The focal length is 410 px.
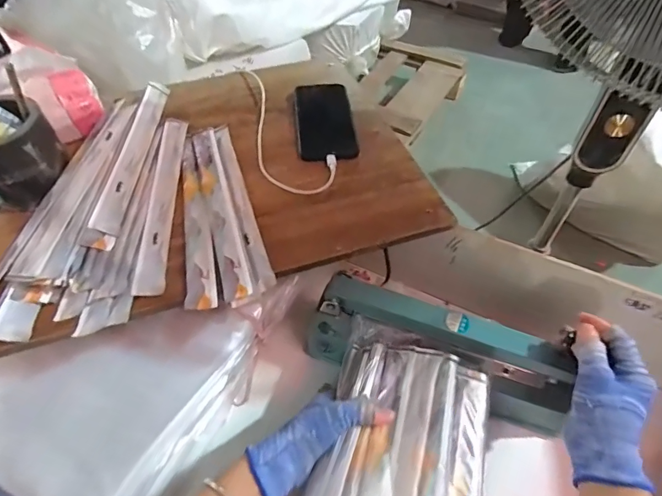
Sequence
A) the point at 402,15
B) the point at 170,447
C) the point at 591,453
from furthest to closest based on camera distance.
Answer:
1. the point at 402,15
2. the point at 170,447
3. the point at 591,453

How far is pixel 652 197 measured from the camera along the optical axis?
1085 millimetres

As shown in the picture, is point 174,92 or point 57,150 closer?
point 57,150

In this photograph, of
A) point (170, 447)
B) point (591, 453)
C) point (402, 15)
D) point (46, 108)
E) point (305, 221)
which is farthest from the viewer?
point (402, 15)

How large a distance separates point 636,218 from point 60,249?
137.4 cm

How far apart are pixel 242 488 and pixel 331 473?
2.95 inches

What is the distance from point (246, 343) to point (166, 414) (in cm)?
11.0

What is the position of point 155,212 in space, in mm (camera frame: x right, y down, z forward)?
(-197, -40, 459)

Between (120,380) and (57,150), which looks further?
(57,150)

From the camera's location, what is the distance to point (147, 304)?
397mm

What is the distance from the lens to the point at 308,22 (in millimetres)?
1325

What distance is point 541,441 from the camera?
0.447 meters

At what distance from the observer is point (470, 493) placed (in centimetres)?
34.0

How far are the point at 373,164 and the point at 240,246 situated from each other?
204 millimetres

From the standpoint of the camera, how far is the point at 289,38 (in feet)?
4.264

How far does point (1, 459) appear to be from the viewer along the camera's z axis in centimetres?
38.3

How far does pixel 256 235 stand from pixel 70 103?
321mm

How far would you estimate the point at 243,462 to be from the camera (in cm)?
34.8

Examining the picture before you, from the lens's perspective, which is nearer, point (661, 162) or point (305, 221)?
point (305, 221)

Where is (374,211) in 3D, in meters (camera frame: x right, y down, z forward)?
(0.049, -0.042, 0.465)

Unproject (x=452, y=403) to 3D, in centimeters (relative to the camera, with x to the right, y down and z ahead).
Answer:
(11.4, 14.7, 38.3)

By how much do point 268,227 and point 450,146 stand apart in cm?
143.5

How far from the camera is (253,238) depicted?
0.438 metres
